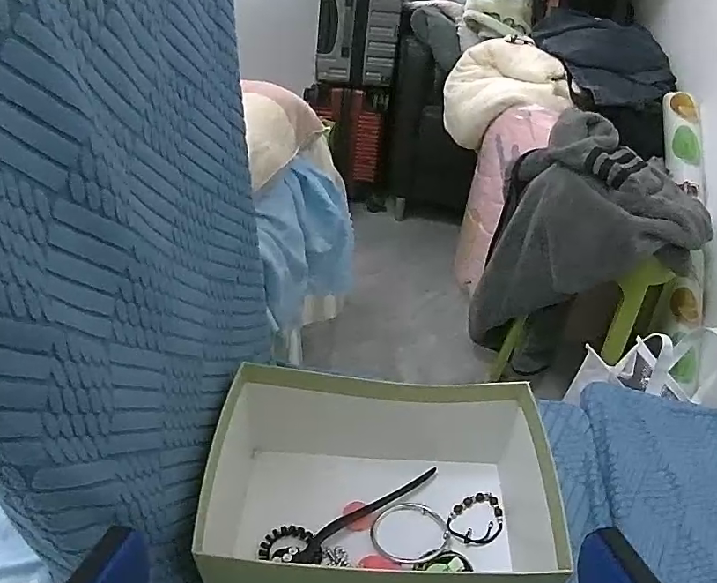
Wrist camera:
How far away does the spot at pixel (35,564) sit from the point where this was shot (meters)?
0.233

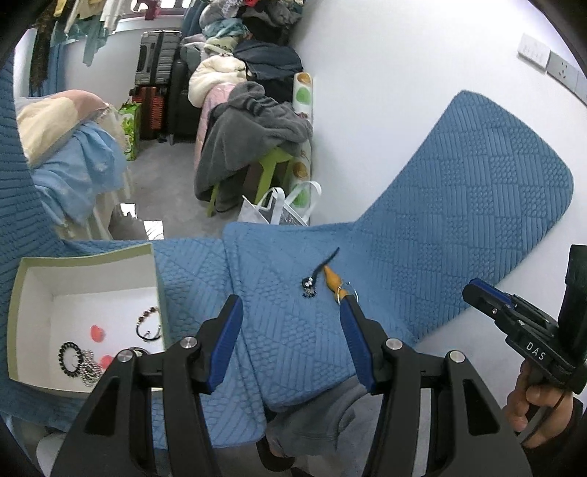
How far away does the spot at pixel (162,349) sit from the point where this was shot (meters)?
0.256

